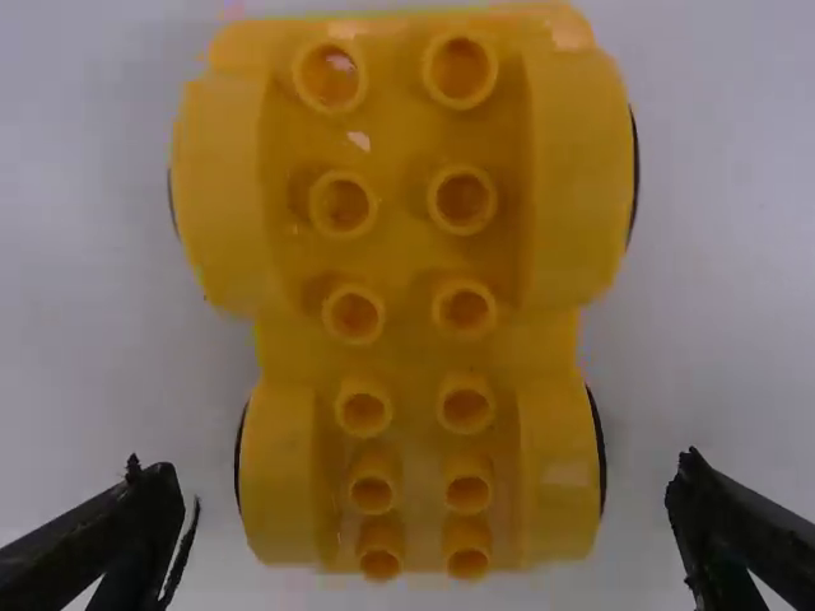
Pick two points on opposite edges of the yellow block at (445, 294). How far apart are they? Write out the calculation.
Actual span ≈ 5.3 cm
Opposite edges: (223, 308), (609, 284)
Span in the image = √((609 - 223)² + (308 - 284)²) = 387 px
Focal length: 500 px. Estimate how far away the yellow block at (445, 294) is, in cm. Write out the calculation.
Depth = focal length · actual span / span in the image = 500 · 5.3 / 387 = 6.8 cm
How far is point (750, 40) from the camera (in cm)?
7.9
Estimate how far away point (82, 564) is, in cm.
6.8
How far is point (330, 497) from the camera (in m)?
0.082
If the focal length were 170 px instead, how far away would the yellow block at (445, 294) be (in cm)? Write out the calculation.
Depth = focal length · actual span / span in the image = 170 · 5.3 / 387 = 2.3 cm
